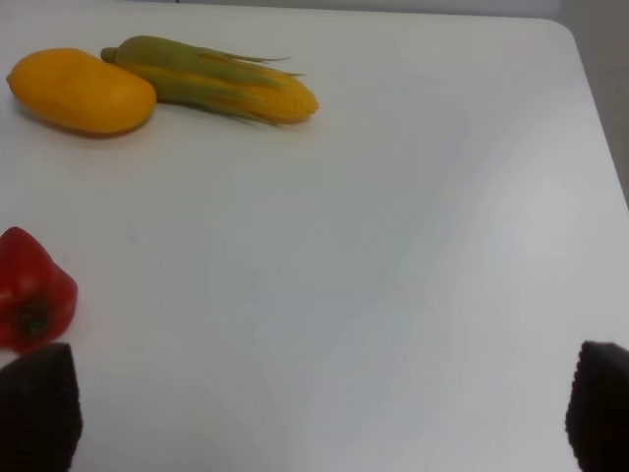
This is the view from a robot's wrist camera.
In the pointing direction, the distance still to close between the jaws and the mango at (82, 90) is 37.4 cm.
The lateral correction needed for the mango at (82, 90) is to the left.
